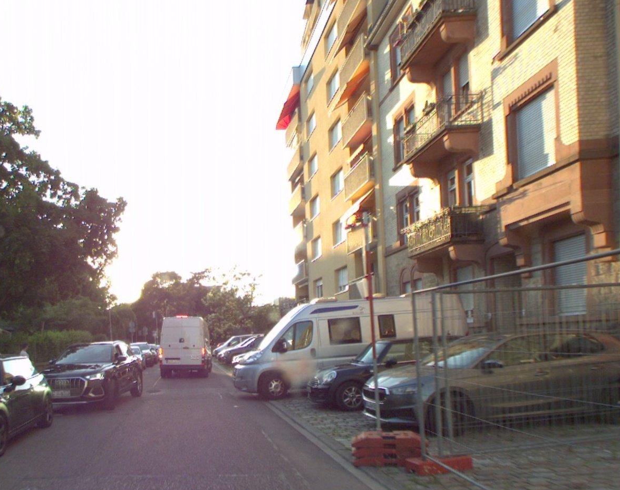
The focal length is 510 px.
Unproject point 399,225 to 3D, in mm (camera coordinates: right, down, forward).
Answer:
(3422, -668, 23576)

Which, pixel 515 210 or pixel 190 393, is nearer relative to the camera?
pixel 190 393

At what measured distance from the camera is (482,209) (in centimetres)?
1748

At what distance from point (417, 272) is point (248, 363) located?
34.3 ft

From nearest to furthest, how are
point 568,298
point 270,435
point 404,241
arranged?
point 270,435 < point 568,298 < point 404,241

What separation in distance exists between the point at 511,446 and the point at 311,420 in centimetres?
347

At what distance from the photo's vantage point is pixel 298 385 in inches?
513

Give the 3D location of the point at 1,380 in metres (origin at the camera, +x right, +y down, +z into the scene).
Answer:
(-4.58, 1.91, 6.65)

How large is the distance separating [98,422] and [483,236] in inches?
504

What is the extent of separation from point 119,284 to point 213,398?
66.4 metres

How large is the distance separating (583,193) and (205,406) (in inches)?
357

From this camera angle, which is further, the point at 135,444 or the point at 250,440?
the point at 250,440

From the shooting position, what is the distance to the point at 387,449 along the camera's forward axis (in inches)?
242

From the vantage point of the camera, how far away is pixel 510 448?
22.2 ft

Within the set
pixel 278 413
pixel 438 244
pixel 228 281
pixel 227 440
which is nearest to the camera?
pixel 227 440

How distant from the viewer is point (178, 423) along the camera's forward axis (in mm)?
8504

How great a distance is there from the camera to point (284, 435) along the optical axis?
7.66 meters

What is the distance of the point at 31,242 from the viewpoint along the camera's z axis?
58.1 feet

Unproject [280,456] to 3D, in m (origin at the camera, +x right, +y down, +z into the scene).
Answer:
(-0.36, 2.63, 6.29)

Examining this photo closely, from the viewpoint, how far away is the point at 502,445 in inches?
247

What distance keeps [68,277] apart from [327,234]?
15929 millimetres

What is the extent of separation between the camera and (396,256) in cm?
2374

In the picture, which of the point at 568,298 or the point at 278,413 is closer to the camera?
the point at 278,413
